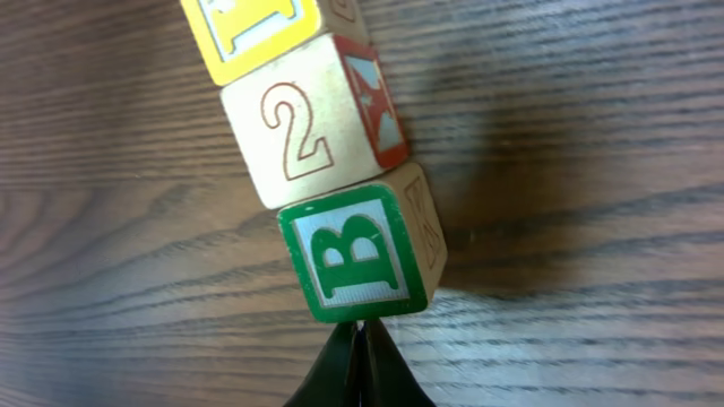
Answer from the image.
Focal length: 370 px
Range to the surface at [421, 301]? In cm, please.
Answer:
It's roughly 8.4 cm from the lens.
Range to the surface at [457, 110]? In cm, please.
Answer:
It's roughly 9.5 cm from the lens.
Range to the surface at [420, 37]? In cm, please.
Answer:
It's roughly 9.4 cm from the lens.
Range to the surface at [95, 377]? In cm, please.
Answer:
It's roughly 18.9 cm from the lens.
